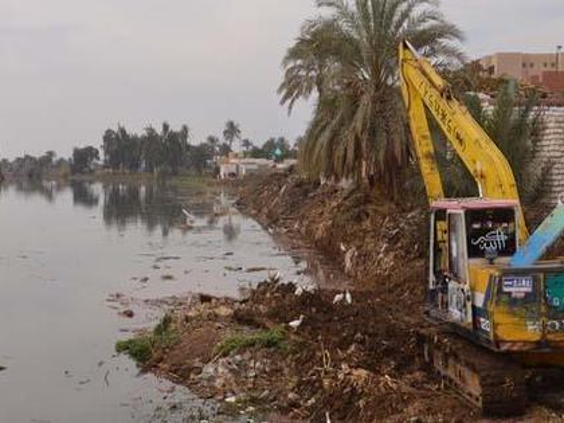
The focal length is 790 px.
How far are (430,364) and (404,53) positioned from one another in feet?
16.5

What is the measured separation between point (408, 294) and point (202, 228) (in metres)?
23.7

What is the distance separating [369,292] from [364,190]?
9.65 metres

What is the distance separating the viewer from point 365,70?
2244cm

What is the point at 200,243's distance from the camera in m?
31.0

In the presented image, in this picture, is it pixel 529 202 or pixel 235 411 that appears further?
pixel 529 202

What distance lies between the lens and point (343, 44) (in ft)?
73.2

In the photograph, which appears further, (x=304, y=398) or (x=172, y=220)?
(x=172, y=220)

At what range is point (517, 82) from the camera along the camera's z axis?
18945mm

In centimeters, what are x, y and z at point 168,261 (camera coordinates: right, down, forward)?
(-365, 160, 2545)

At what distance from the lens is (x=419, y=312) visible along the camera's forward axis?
1306 centimetres

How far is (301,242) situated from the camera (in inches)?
1183

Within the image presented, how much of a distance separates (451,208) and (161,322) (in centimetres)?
688

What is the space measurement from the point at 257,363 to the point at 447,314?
324 centimetres

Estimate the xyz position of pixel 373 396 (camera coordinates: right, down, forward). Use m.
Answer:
(1.03, 2.08, 8.94)

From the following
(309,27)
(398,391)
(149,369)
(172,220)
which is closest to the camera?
(398,391)

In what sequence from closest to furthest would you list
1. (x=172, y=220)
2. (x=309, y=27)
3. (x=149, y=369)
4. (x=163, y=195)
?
(x=149, y=369)
(x=309, y=27)
(x=172, y=220)
(x=163, y=195)

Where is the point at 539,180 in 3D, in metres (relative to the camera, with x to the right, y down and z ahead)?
(5.17, -0.62, 16.10)

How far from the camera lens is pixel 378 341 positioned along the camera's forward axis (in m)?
10.8

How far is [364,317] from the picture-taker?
1230 centimetres

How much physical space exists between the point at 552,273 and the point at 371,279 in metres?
10.4

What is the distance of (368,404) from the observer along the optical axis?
350 inches

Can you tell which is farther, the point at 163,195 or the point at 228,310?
the point at 163,195
